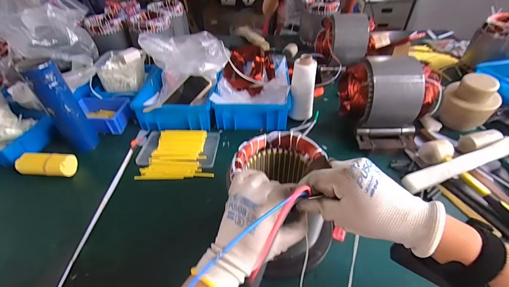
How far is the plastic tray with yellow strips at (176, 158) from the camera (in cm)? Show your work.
Edges: (134, 178), (219, 134)
Physical size ~ 23.4 cm
Size in the image = sqrt((219 - 134)**2 + (178 - 134)**2) = 96 px
Focal length ~ 260 px
Distance = focal length * physical size / size in the image = 260 * 23.4 / 96 = 63.4 cm
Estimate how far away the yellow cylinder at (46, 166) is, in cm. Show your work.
Edges: (14, 162), (77, 166)
Physical size ~ 14.0 cm
Size in the image = sqrt((77 - 14)**2 + (166 - 162)**2) = 63 px
Distance = focal length * physical size / size in the image = 260 * 14.0 / 63 = 57.8 cm
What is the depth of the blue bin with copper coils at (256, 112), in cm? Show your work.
Edges: (211, 102), (290, 101)
Physical size ~ 23.3 cm
Size in the image = sqrt((290 - 211)**2 + (102 - 101)**2) = 79 px
Distance = focal length * physical size / size in the image = 260 * 23.3 / 79 = 76.7 cm
